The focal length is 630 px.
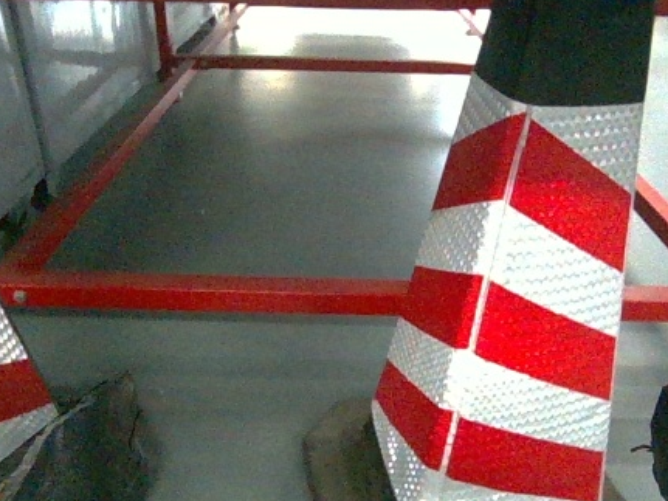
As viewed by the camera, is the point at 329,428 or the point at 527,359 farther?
the point at 329,428

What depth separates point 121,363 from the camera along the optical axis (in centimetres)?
96.6

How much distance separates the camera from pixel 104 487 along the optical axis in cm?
8.8

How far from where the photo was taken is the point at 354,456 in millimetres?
773

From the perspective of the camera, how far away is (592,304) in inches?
20.56

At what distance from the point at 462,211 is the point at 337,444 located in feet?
1.342

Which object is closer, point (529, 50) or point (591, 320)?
point (529, 50)

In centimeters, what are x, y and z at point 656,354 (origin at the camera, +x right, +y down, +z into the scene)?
(52.3, 16.9, 100.3)

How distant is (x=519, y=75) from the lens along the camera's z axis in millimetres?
442

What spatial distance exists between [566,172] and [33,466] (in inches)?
17.73

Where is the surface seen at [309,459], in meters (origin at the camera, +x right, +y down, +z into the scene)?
(-0.031, 0.264, 0.782)

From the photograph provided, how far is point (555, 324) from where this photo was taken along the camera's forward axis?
1.715ft

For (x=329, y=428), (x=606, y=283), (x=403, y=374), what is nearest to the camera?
(x=606, y=283)

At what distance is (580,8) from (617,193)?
14.1cm

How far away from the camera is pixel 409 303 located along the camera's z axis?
629mm

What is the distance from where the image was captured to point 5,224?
46.41 inches

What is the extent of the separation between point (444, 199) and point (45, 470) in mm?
500

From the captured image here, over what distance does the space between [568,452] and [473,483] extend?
3.75 inches

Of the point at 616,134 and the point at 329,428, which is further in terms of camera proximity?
the point at 329,428

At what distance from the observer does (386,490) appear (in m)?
0.683

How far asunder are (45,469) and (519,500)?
59.0 centimetres

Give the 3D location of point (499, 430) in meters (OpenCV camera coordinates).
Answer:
(0.148, 0.161, 0.552)

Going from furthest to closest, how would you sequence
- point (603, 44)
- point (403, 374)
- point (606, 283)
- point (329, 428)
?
1. point (329, 428)
2. point (403, 374)
3. point (606, 283)
4. point (603, 44)
